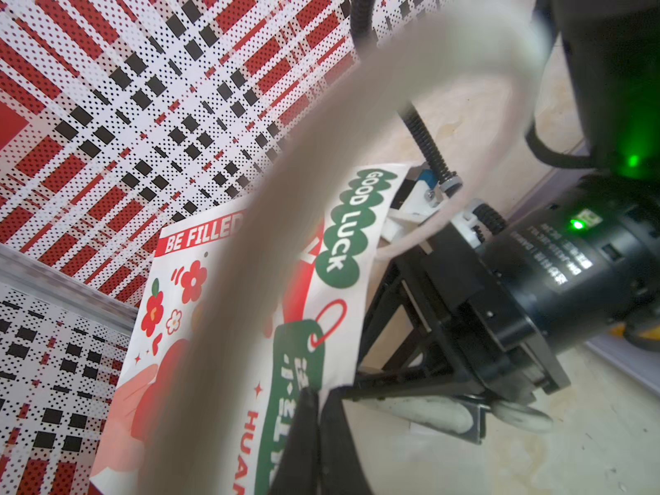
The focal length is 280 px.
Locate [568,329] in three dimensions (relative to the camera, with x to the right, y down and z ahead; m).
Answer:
(0.098, 0.032, 0.120)

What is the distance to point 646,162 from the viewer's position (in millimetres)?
104

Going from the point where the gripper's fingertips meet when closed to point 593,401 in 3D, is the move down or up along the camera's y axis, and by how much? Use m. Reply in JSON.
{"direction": "down", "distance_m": 0.042}

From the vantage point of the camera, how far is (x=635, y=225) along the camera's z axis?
0.357 feet

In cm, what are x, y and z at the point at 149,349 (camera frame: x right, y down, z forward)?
(-12.0, 6.3, 17.9)

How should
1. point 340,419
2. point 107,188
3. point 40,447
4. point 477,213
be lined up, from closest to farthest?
1. point 340,419
2. point 477,213
3. point 40,447
4. point 107,188

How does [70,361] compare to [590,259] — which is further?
[70,361]

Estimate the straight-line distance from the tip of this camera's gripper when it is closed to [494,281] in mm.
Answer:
85

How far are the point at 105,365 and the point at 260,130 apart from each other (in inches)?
19.62

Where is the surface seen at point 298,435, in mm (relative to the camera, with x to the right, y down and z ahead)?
(-8, 45, 71)

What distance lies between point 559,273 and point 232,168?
1.769ft

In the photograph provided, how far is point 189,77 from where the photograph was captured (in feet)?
1.431

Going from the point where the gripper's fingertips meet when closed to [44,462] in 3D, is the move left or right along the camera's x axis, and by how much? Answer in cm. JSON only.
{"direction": "left", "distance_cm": 36.1}

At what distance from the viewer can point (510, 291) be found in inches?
4.77

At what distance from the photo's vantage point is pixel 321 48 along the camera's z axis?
1.673 feet

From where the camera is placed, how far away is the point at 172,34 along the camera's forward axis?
39.9cm

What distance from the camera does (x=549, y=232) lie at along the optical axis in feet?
0.403

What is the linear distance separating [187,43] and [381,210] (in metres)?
0.470

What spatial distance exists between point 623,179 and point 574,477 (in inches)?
6.50

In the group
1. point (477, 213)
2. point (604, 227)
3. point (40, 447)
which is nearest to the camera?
point (604, 227)

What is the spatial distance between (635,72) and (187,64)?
1.696 ft

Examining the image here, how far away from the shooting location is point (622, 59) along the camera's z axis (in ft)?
0.268

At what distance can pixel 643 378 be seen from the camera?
0.179 m

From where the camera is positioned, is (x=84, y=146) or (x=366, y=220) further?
(x=84, y=146)

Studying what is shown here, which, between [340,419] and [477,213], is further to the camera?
[477,213]

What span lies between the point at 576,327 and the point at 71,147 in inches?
23.82

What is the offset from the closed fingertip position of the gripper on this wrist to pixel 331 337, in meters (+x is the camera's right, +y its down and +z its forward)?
(0.005, -0.020, 0.004)
